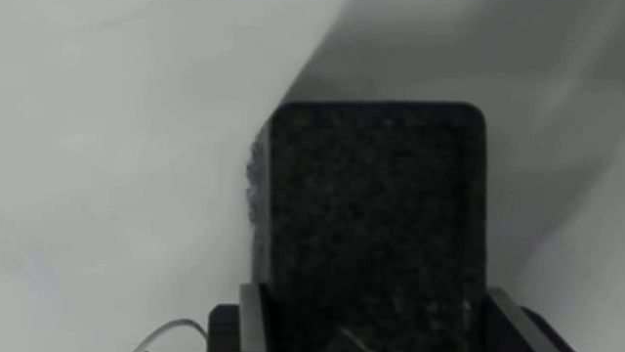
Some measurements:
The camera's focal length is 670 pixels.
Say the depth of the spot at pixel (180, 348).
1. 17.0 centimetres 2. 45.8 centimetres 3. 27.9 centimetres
1
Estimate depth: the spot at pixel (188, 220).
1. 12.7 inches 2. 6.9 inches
2
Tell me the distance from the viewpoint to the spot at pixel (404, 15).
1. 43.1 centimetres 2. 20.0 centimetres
2
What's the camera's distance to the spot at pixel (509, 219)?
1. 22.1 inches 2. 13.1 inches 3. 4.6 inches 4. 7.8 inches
4
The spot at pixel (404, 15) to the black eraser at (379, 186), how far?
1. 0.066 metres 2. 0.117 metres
1
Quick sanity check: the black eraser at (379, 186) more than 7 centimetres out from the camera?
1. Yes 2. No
1
